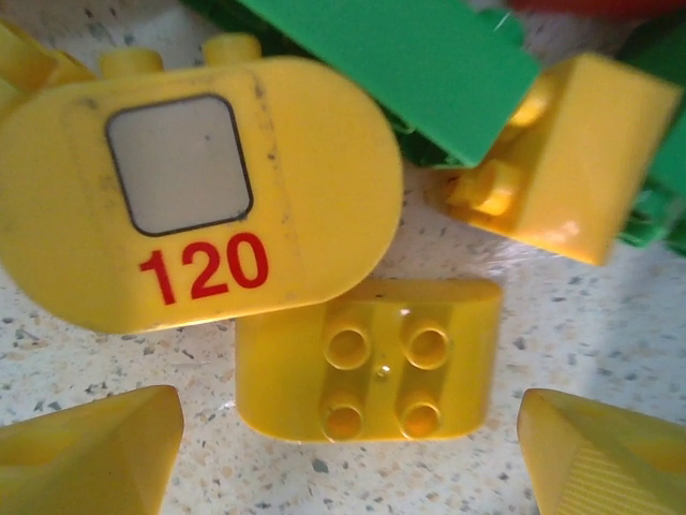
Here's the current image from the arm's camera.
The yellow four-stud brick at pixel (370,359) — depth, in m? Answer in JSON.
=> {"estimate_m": 0.085}
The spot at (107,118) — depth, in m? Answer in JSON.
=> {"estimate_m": 0.059}
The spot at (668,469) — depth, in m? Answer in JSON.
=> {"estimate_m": 0.067}
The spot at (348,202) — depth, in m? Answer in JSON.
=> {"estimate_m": 0.065}
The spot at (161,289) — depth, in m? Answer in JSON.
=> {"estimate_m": 0.065}
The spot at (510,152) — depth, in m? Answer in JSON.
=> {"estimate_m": 0.075}
